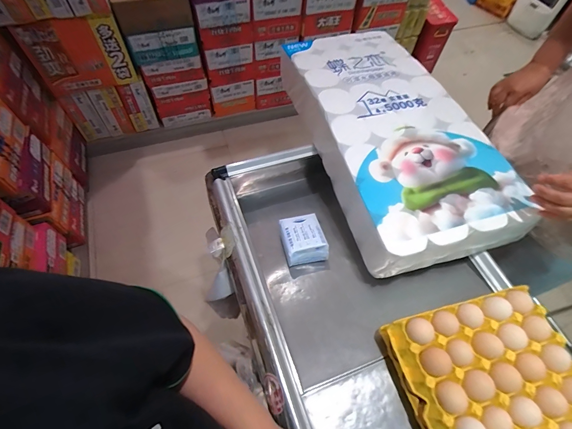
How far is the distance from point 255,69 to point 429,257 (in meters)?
1.472

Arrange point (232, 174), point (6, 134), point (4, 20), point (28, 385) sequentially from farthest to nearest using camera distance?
1. point (4, 20)
2. point (6, 134)
3. point (232, 174)
4. point (28, 385)

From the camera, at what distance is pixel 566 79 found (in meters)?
0.695

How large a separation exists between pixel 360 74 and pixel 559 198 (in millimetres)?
505

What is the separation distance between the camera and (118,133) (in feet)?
5.774

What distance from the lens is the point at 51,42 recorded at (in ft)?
4.286

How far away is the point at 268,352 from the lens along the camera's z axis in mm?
549

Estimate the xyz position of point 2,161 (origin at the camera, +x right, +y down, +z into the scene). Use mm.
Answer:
(-957, -179, 1027)

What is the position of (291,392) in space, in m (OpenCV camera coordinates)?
(0.009, 0.307, 0.525)

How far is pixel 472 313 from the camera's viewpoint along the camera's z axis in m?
0.531

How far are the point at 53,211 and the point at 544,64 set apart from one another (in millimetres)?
1678

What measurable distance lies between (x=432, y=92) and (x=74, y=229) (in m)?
1.472

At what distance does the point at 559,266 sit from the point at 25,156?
68.90 inches

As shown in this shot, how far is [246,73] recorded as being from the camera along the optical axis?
1.682 m

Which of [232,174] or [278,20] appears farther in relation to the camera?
[278,20]

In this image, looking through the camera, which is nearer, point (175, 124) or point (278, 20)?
point (278, 20)

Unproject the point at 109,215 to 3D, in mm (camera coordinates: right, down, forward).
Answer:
(-1014, 4, 1741)

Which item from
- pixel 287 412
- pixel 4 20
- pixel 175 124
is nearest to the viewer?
pixel 287 412

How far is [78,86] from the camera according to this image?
1478 millimetres

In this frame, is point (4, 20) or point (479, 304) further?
point (4, 20)

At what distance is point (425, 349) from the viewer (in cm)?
50.8

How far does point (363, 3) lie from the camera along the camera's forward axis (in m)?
1.503

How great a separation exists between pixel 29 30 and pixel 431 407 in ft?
6.132
